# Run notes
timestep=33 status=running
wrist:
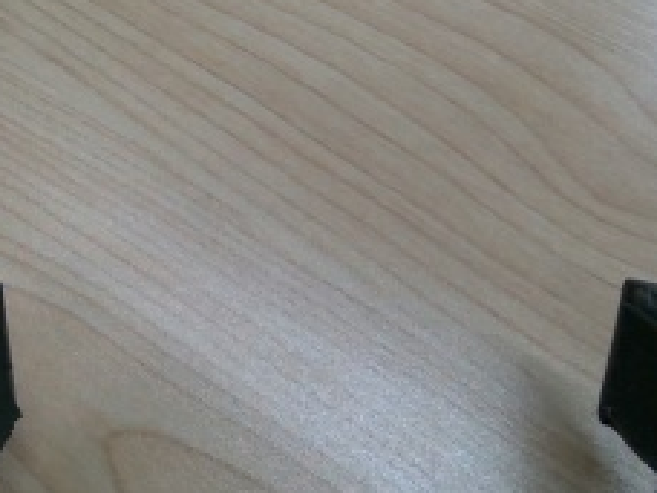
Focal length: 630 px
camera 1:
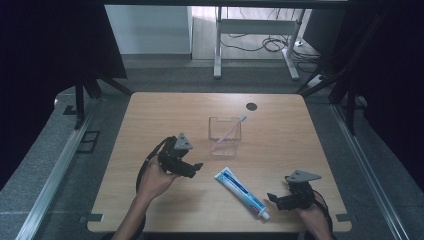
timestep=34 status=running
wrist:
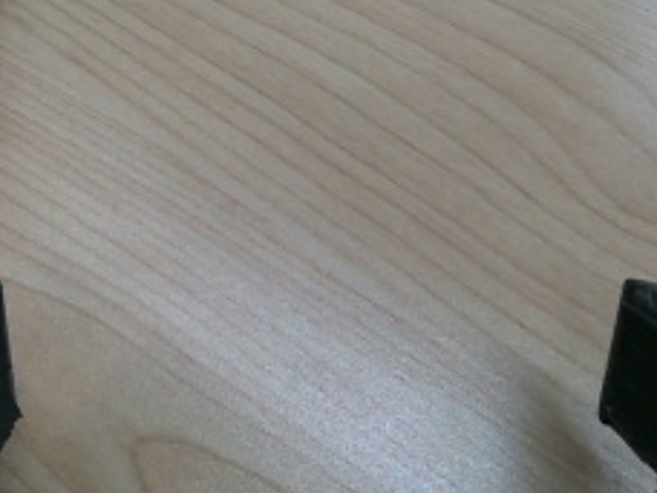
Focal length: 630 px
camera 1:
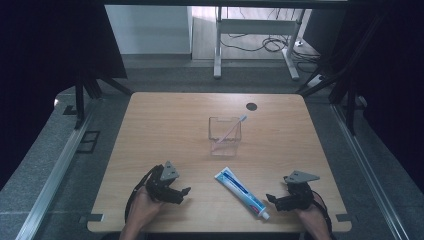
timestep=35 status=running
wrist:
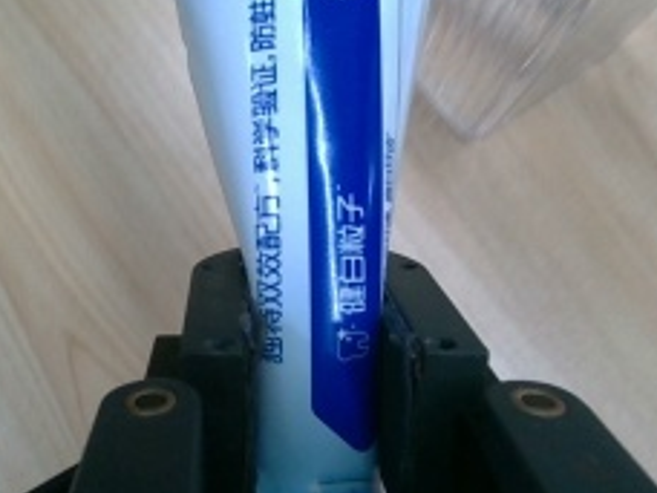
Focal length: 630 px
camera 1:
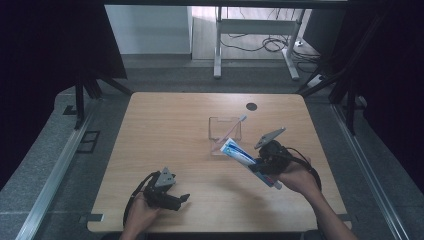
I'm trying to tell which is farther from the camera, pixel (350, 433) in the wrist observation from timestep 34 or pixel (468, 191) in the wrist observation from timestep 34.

pixel (468, 191) in the wrist observation from timestep 34

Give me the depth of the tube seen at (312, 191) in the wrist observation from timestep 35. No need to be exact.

8 cm

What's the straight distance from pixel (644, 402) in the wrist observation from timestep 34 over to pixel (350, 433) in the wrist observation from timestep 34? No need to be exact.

4 cm

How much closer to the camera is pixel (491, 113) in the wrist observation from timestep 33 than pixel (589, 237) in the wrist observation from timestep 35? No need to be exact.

10 cm

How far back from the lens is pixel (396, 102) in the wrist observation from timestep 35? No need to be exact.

8 cm

